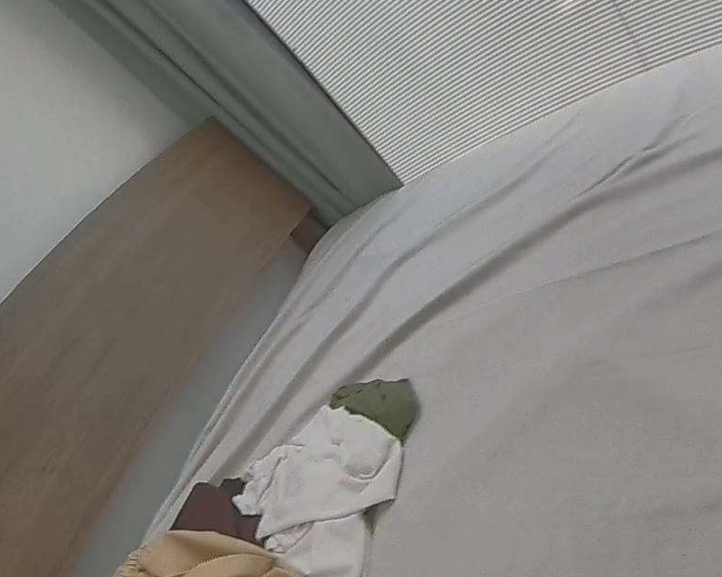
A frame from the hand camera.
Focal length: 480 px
The range from the camera to the surface at (373,195) is 1.396 metres.
Relative to the camera, the surface at (367,239) sits at a depth of 1.122 metres.
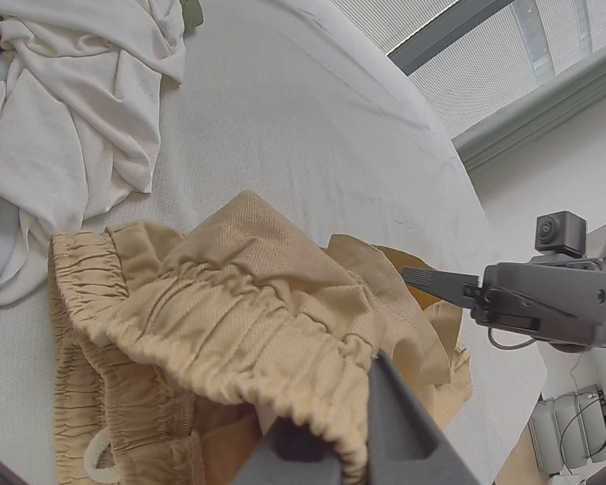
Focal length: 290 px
The range from the camera to the surface at (529,430) is 1.610 metres.
Relative to the camera, the surface at (254,26) sits at a depth of 0.372 metres.
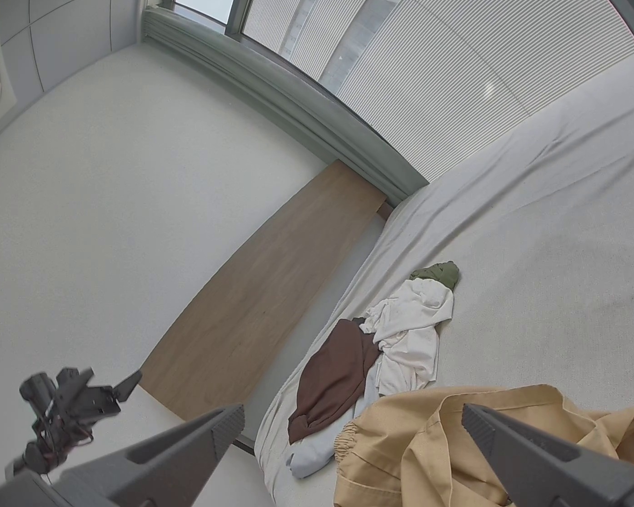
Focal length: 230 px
The range from the camera to the surface at (405,428) is 0.207 metres.
Relative to the camera, the surface at (398,410) sits at a depth of 0.236 metres.
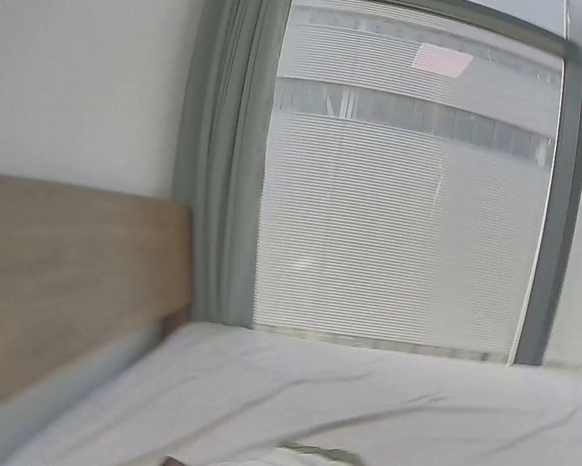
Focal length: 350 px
The range from the camera to the surface at (99,302) is 0.834 metres.
Relative to the camera, the surface at (129,221) sits at a depth of 0.992 metres.
